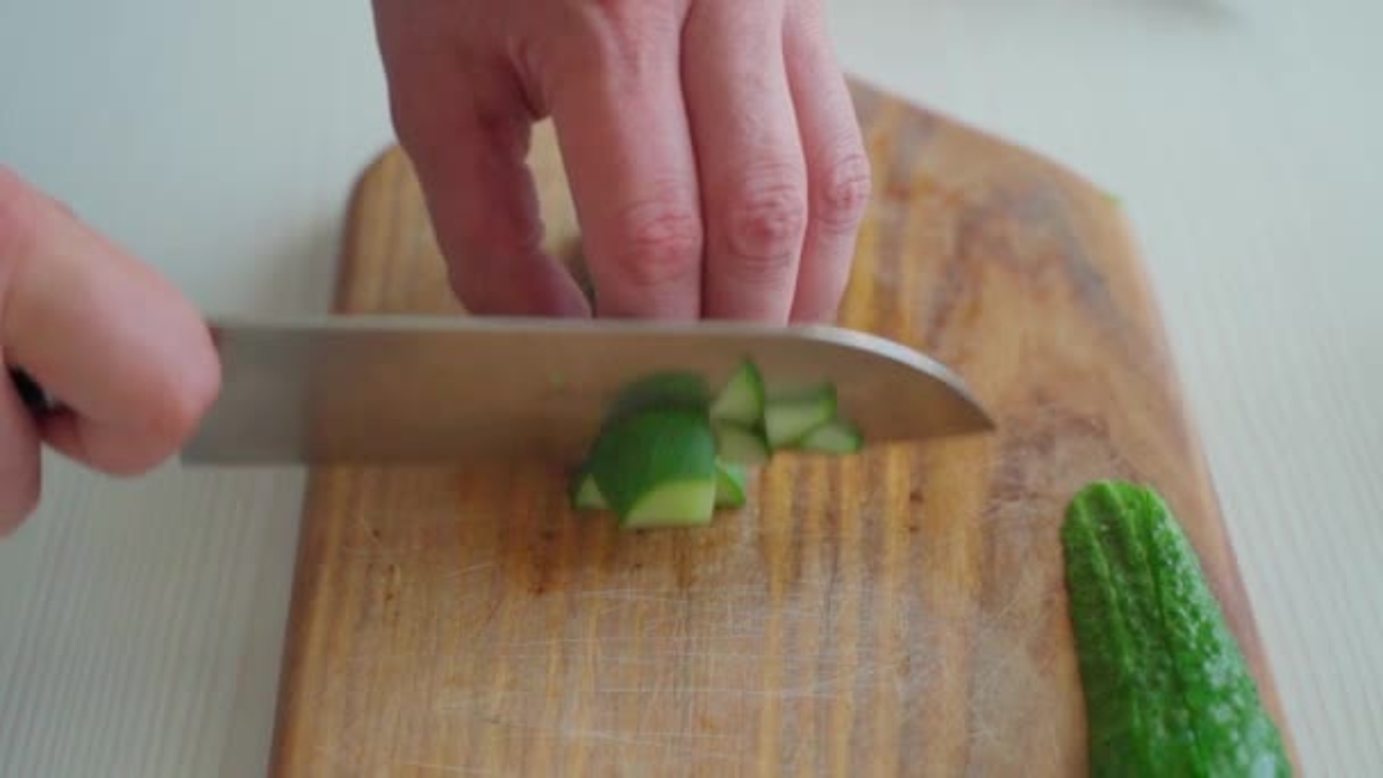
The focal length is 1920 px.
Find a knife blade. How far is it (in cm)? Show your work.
Pixel: (528, 383)
Edges: (221, 390), (951, 376)
Span in the image = √((951 - 221)² + (390 - 376)²) = 730 px
True span ≈ 16.2 cm
Distance = focal length · true span / span in the image = 1920 · 16.2 / 730 = 42.6 cm
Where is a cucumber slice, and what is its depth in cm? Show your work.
Pixel: (658, 467)
Edges: (592, 447), (715, 485)
Span in the image = √((715 - 592)² + (485 - 447)²) = 129 px
True span ≈ 2.9 cm
Distance = focal length · true span / span in the image = 1920 · 2.9 / 129 = 43.2 cm
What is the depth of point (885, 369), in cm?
43.1
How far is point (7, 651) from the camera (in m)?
0.447
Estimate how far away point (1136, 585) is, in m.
0.447
